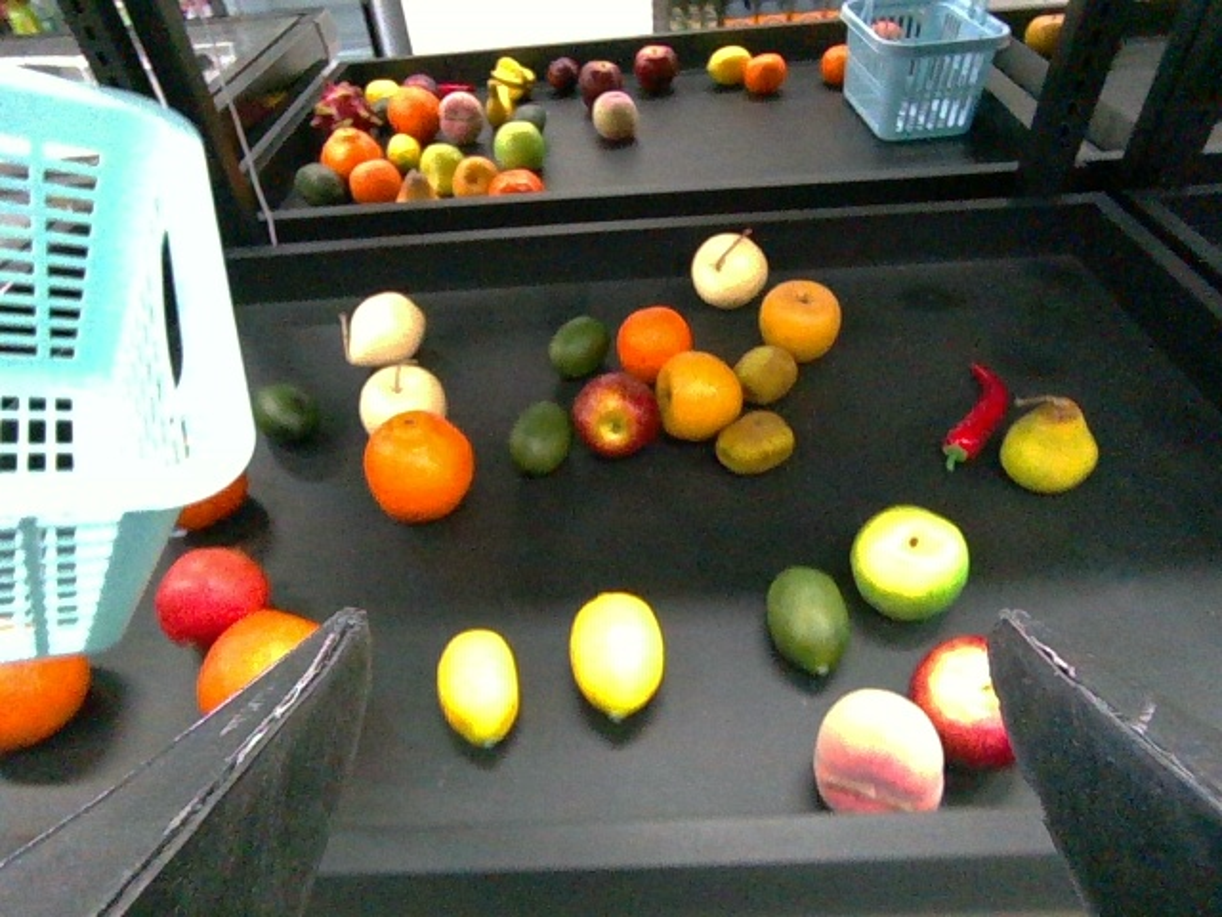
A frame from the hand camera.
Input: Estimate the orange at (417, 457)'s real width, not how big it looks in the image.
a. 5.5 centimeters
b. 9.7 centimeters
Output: b.
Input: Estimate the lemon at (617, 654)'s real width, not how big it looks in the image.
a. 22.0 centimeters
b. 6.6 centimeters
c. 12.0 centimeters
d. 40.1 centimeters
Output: b.
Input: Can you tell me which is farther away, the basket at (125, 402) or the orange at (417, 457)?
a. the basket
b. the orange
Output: b.
